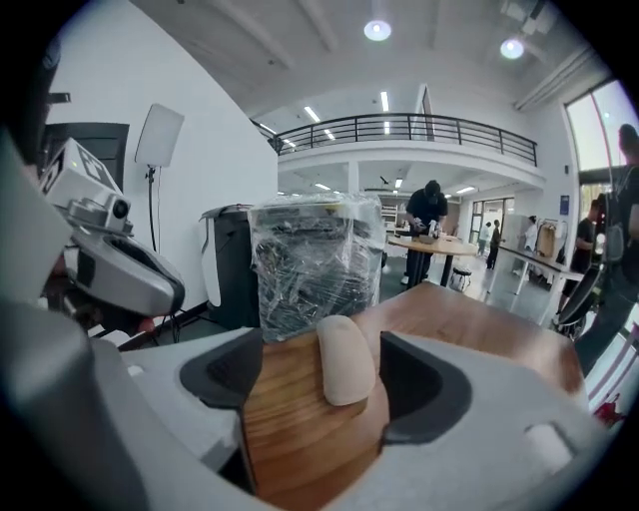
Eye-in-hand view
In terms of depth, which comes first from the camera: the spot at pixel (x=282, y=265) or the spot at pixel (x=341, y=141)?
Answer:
The spot at pixel (x=282, y=265).
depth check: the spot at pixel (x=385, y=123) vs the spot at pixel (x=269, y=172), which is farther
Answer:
The spot at pixel (x=385, y=123).
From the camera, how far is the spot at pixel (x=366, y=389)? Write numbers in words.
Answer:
Fifteen centimetres.
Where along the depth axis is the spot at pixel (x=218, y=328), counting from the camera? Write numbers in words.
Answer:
One hundred fourteen centimetres.
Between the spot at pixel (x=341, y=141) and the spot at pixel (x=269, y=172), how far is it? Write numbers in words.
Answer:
Two hundred sixty-one centimetres.
